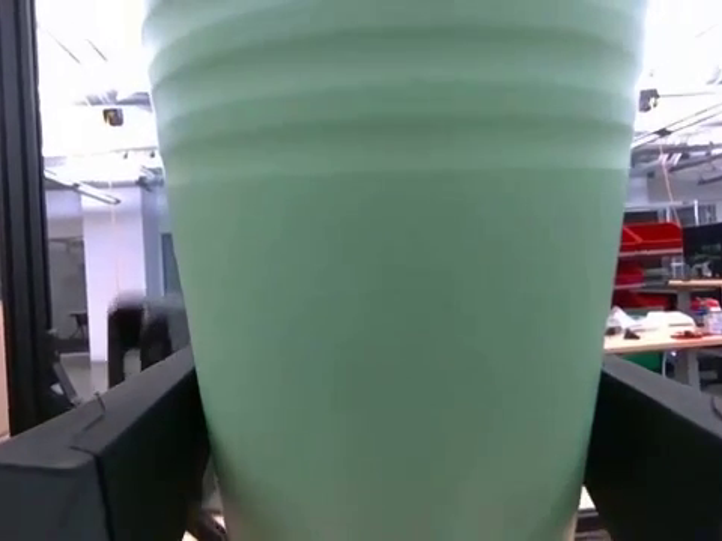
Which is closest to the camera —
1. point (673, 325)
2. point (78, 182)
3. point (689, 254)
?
point (673, 325)

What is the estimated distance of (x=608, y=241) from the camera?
70 millimetres

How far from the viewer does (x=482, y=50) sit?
0.053 meters

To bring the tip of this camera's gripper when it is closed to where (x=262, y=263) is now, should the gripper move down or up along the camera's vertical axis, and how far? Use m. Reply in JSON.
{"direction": "up", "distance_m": 0.020}

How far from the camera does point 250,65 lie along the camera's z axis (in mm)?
55

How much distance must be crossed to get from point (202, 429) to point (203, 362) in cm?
2.0

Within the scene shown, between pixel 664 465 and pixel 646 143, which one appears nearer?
pixel 664 465

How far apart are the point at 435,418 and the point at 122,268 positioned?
515.2 cm

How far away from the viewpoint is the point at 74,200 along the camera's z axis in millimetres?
4574

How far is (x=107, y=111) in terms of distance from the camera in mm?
4044

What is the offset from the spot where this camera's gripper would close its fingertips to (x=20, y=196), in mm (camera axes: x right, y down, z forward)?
(-359, -96, 373)

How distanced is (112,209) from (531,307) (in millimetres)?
5304

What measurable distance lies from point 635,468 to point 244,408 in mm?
63

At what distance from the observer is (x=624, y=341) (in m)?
2.392

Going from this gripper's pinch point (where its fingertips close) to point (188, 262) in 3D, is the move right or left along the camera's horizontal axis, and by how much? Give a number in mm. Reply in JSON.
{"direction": "left", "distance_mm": 31}

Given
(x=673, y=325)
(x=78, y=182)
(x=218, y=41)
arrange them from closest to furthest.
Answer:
(x=218, y=41)
(x=673, y=325)
(x=78, y=182)

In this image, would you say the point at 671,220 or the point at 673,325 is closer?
the point at 673,325

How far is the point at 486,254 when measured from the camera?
0.059 meters

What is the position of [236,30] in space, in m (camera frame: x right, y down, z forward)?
(-0.014, -0.027, 0.055)

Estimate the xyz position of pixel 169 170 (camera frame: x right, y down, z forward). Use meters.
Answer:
(-0.028, -0.015, 0.070)

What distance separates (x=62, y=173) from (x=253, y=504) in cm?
542.1

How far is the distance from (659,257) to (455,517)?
5115 mm

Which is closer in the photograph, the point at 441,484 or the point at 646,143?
the point at 441,484

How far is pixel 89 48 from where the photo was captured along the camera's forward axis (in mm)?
3526

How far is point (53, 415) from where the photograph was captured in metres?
0.481

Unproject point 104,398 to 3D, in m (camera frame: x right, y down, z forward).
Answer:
(-0.039, 0.019, 0.070)

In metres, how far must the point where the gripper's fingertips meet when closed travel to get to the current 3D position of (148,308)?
0.109
